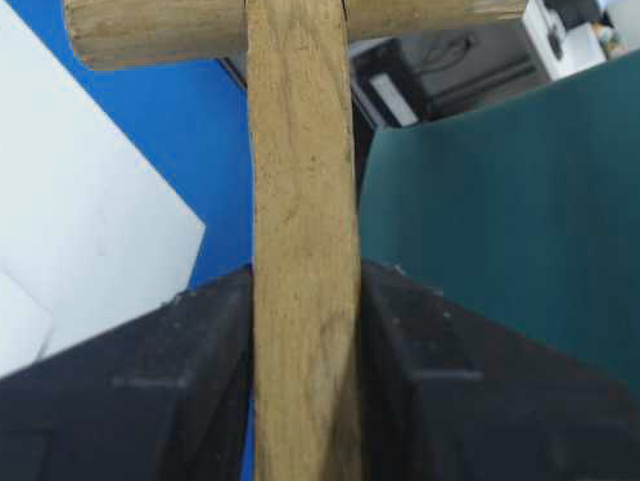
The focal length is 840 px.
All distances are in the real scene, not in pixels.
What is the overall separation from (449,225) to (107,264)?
302 millimetres

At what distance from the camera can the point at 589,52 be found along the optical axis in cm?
265.9

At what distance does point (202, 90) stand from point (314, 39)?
51.4cm

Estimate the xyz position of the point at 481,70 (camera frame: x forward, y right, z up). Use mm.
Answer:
(2869, 552, 583)

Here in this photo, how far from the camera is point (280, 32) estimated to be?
0.509ft

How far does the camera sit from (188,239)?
1.816 ft

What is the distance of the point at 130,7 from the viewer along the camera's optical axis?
161mm

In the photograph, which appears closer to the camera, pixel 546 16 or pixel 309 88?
pixel 309 88

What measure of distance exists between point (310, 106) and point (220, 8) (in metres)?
0.029

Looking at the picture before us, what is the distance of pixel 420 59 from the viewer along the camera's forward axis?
287.7cm

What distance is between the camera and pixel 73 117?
49.6 centimetres

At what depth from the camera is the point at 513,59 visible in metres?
2.827

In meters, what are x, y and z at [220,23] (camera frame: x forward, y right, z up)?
(0.162, -0.019, 0.042)

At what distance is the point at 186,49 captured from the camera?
0.166m

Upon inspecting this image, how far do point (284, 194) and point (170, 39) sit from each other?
43 mm

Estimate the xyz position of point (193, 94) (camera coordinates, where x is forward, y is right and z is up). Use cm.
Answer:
(63.8, -9.7, 11.1)

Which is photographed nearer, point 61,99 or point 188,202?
point 61,99

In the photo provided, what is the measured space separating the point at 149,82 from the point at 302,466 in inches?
19.59

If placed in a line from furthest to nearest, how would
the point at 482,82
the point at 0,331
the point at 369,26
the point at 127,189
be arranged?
the point at 482,82 → the point at 127,189 → the point at 0,331 → the point at 369,26

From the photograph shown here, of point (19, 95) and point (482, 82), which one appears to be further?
point (482, 82)

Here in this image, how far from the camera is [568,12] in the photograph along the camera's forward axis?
97.54 inches

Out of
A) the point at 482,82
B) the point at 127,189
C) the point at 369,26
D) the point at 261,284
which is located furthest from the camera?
the point at 482,82

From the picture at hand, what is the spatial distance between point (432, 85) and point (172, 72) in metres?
2.404
